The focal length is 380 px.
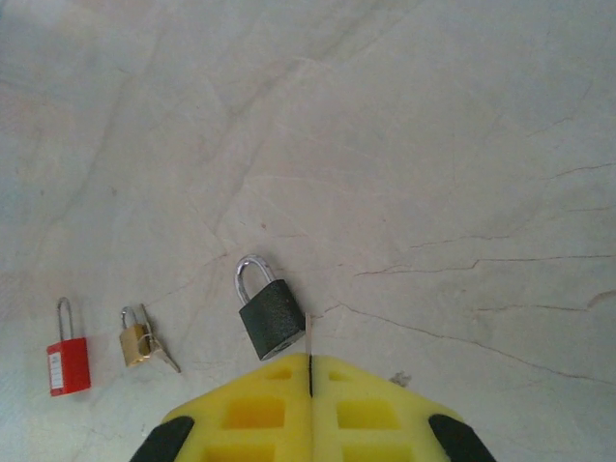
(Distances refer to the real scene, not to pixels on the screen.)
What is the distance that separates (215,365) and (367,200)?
0.138 m

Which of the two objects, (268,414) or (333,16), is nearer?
(268,414)

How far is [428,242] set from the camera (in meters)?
0.147

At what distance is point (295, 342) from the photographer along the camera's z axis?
18.7 centimetres

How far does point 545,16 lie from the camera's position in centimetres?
12.5

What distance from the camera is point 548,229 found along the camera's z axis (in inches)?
4.82

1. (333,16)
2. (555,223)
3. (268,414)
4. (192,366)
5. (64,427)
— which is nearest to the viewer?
(268,414)

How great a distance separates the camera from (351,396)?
0.070 metres

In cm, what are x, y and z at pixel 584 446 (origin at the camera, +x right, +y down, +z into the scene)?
(8.4, 6.5, 11.5)

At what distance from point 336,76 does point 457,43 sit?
0.055 metres

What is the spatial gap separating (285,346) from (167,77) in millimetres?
204

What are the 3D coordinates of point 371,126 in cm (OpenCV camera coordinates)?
(2.7, -4.5, 16.4)

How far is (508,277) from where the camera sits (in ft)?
0.425

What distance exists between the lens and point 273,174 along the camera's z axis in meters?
0.200

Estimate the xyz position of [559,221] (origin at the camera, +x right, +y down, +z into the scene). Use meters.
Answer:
(0.080, -0.003, 0.121)

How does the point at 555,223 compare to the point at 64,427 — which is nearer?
the point at 555,223

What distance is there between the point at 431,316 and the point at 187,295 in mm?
160

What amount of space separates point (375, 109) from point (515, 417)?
0.127m

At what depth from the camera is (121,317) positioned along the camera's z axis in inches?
11.64

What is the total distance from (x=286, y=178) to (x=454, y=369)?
11.5cm

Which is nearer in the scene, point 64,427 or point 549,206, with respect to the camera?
point 549,206

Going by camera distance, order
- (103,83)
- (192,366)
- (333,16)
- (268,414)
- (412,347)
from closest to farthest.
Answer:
1. (268,414)
2. (412,347)
3. (333,16)
4. (192,366)
5. (103,83)

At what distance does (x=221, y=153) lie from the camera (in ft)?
0.743
